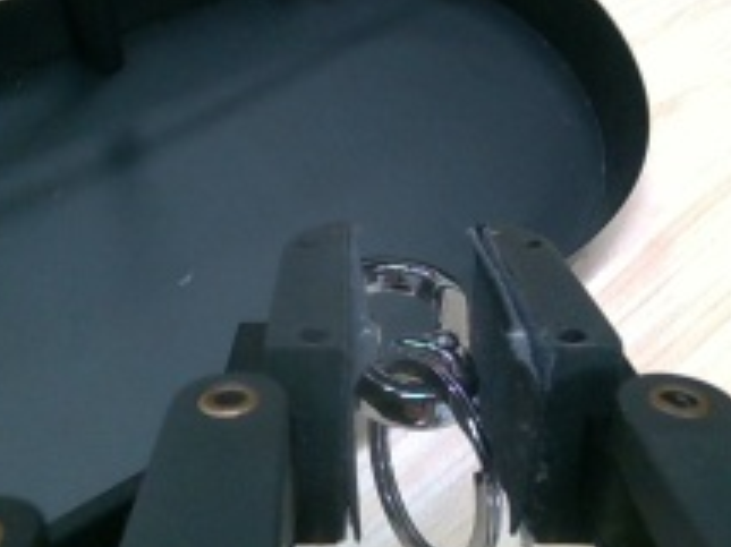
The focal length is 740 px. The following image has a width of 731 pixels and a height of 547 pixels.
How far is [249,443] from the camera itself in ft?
0.22

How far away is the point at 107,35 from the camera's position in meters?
0.23

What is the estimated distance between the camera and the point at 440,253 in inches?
9.05

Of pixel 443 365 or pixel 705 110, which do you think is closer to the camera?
pixel 443 365

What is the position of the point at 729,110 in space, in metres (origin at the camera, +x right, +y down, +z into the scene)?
(0.137, -0.062, 0.278)

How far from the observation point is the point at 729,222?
0.836 ft

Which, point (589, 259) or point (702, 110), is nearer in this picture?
point (589, 259)

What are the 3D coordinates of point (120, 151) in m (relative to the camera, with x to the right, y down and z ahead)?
(-0.077, -0.039, 0.228)

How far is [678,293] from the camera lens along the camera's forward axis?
0.783 ft

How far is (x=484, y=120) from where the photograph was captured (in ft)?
0.84

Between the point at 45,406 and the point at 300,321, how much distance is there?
13.7cm

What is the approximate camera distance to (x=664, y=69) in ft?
0.93

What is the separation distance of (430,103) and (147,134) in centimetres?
9.6

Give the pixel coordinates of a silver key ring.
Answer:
(423, 399)

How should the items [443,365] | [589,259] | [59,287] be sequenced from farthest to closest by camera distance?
[589,259]
[59,287]
[443,365]

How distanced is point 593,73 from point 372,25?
0.266 feet

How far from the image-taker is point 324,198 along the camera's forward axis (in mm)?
232

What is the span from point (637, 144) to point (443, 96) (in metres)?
0.07
